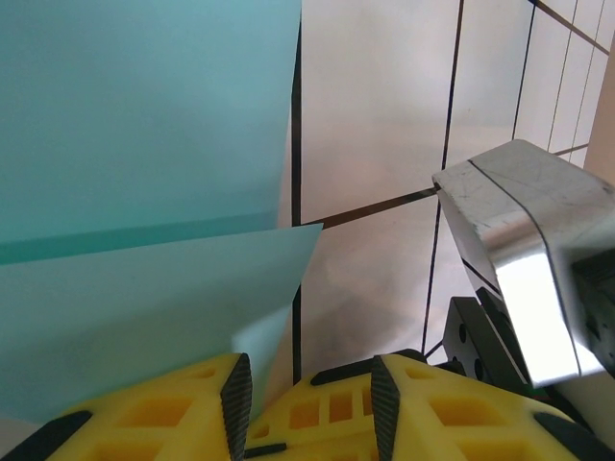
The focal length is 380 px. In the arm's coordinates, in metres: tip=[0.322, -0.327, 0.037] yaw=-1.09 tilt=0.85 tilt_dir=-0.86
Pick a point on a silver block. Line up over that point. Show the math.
Silver block: at (514, 240)
Where the gripper would land: (248, 335)
Offset right in the picture ≈ 0.009 m
Offset up in the picture ≈ 0.039 m
Picture right, in the arm's axes = (cos(yaw), sin(yaw)) = (cos(-1.09), sin(-1.09)) = (0.462, -0.887)
Picture up, in the arm's axes = (-sin(yaw), cos(yaw)) = (0.887, 0.462)
Move = offset right × picture right + offset up × picture up = 0.009 × (0.462, -0.887) + 0.039 × (0.887, 0.462) = (0.039, 0.010) m
New position = tip + move = (0.322, -0.327) + (0.039, 0.010) = (0.361, -0.317) m
Length of the move = √(0.039² + 0.010²) = 0.040 m
Lined up to begin with (within 0.02 m)? 0.040 ≥ 0.02, so no
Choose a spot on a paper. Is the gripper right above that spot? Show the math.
Paper: at (145, 115)
Where the gripper would land: (248, 335)
Offset right in the picture ≈ -0.022 m
Offset up in the picture ≈ 0.060 m
Picture right, in the arm's axes = (cos(yaw), sin(yaw)) = (cos(-1.09), sin(-1.09)) = (0.462, -0.887)
Picture up, in the arm's axes = (-sin(yaw), cos(yaw)) = (0.887, 0.462)
Move = offset right × picture right + offset up × picture up = -0.022 × (0.462, -0.887) + 0.060 × (0.887, 0.462) = (0.043, 0.047) m
New position = tip + move = (0.322, -0.327) + (0.043, 0.047) = (0.365, -0.280) m
Length of the move = √(0.043² + 0.047²) = 0.064 m
Lined up (within 0.02 m)? 0.064 ≥ 0.02, so no
